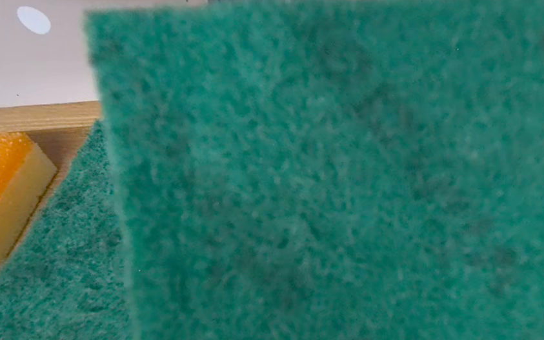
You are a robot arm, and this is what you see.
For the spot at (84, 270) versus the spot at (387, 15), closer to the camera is the spot at (387, 15).
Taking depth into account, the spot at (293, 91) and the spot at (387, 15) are 1.5 cm apart.
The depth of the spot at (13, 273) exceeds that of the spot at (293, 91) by 9.9 cm.
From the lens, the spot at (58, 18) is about 44.8 cm away.
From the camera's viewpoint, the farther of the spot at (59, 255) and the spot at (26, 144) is the spot at (26, 144).
